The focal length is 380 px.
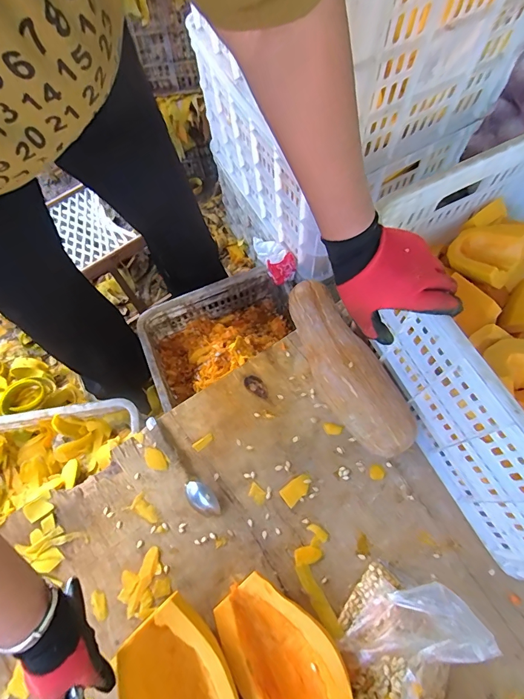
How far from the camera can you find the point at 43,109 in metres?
0.235

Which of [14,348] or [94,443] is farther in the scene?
[14,348]

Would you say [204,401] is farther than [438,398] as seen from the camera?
Yes

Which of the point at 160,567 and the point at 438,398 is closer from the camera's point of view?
the point at 438,398

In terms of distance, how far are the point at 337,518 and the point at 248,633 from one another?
8.29 inches

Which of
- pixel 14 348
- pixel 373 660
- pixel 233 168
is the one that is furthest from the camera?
pixel 14 348

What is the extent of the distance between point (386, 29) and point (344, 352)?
1.343ft

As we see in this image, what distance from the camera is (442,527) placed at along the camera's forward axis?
63.3cm

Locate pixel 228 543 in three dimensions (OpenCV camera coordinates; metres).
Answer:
(-0.055, 0.316, 0.626)

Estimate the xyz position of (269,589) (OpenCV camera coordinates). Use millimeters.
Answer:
(11, 340, 544)

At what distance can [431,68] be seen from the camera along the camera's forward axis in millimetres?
500

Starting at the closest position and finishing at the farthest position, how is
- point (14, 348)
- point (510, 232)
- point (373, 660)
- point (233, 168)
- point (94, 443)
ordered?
point (373, 660)
point (510, 232)
point (94, 443)
point (233, 168)
point (14, 348)

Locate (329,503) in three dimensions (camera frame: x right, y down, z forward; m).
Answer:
(0.114, 0.260, 0.649)

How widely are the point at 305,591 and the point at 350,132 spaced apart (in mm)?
624

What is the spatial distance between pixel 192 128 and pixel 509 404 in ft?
3.941

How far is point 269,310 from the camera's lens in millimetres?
1090

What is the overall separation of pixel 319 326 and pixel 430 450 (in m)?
0.286

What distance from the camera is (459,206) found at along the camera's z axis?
2.061ft

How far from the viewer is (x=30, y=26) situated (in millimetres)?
196

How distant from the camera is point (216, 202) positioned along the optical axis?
4.629ft

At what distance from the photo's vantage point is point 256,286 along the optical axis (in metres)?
0.998

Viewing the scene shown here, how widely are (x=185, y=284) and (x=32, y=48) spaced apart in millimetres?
719

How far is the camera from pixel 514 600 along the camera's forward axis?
585 mm
